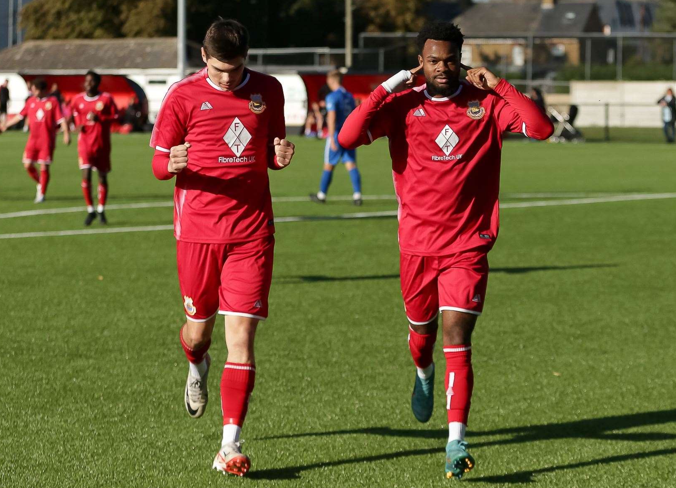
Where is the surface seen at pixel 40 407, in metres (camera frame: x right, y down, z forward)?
(-1.81, 0.99, 6.61)

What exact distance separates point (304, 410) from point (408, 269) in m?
1.26

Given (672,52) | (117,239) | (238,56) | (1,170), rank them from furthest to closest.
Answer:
(672,52) → (1,170) → (117,239) → (238,56)

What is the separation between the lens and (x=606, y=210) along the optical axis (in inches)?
745

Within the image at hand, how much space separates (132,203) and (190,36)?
183 ft

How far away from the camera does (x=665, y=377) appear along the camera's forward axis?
7.56 meters

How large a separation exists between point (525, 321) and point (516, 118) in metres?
4.15

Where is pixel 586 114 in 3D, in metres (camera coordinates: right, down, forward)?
(14.04, -7.34, 61.57)

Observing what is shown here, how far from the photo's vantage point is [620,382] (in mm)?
7379

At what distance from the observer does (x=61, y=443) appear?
19.3 feet

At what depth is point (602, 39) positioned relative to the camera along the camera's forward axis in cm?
6796

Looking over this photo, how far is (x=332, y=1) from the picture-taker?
79454 millimetres

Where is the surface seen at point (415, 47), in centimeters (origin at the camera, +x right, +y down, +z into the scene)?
(43, -108, 599)

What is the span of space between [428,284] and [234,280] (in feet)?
3.45

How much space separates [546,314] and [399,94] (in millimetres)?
4583

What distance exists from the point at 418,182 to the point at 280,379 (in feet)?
7.17

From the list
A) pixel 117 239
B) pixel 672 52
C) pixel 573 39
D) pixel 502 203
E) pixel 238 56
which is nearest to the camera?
pixel 238 56

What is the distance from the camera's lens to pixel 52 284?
11311 millimetres

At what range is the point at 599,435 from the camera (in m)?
6.15

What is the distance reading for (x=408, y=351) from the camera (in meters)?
8.33

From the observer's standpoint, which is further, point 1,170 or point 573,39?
point 573,39

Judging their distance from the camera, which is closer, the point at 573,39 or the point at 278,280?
the point at 278,280

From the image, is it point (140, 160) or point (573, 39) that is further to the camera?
point (573, 39)
